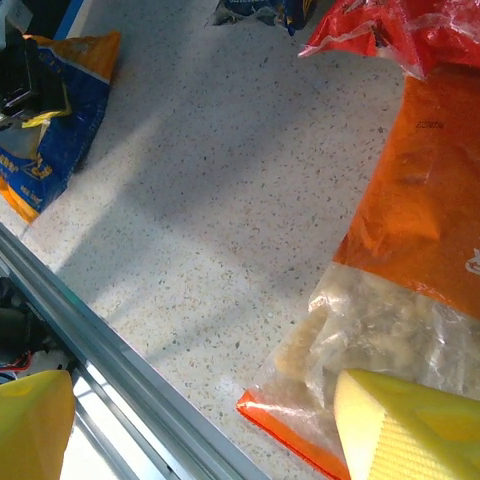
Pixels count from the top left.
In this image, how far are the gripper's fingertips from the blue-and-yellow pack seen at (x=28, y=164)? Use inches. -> 16.9 in
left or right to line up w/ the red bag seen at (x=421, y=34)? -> right
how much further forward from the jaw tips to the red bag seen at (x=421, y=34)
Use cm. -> 14.3 cm
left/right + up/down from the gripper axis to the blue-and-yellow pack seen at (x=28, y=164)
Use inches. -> 7.9 in to the left; 1.8 in down
